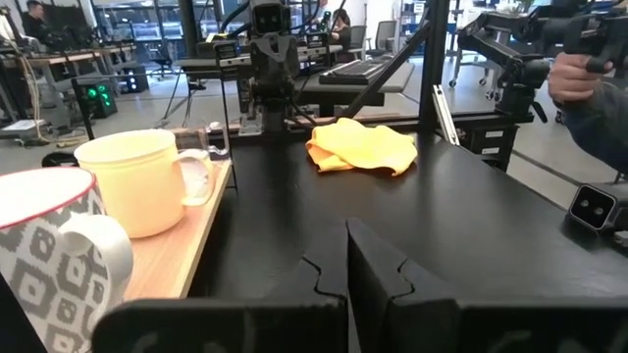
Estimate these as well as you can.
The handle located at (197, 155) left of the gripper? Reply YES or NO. YES
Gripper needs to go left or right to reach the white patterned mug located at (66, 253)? left
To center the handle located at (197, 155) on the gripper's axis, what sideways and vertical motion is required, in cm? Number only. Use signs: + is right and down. [-12.2, 2.5]
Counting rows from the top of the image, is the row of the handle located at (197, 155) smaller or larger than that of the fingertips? smaller
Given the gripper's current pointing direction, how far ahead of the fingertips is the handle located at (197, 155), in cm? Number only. 19.1
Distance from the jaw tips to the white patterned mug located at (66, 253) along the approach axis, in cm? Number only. 4.6
